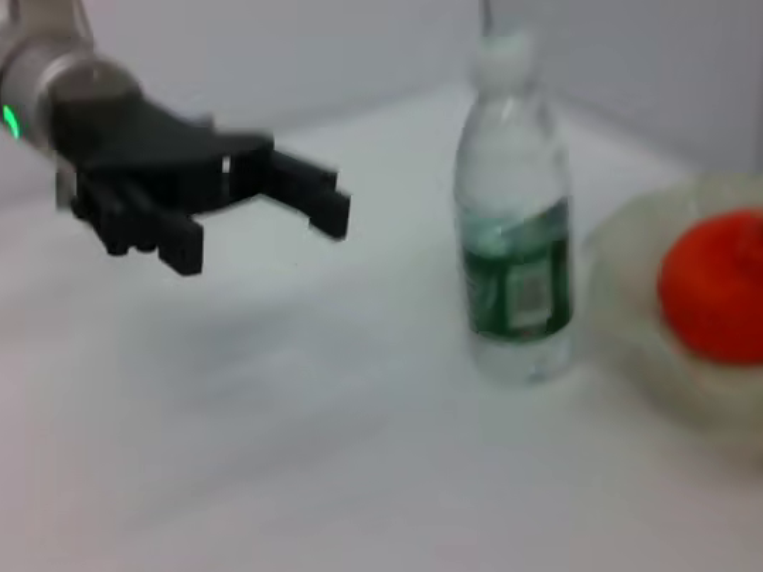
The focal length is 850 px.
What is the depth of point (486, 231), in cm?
43.0
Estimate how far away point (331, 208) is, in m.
0.392
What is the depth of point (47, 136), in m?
0.410
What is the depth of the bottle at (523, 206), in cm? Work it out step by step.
Actual size ≈ 5.7 cm
Edge pixels: (454, 212), (567, 203)
Size in the image = √((567 - 454)² + (212 - 203)²) = 113 px
Depth = focal length · actual size / size in the image = 850 · 5.7 / 113 = 42.9 cm
